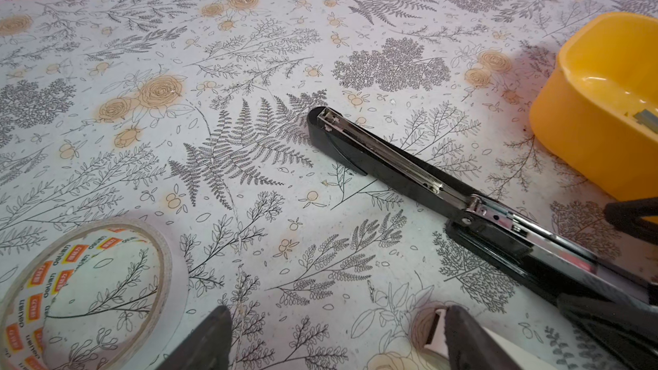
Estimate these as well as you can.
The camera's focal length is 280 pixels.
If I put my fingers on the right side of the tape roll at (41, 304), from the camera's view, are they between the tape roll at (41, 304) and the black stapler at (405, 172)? Yes.
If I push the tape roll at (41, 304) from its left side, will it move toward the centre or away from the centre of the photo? Toward the centre.
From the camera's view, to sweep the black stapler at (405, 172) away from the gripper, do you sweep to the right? Yes.
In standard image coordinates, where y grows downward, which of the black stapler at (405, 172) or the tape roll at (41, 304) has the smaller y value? The black stapler.
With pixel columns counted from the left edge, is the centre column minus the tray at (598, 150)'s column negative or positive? Negative.
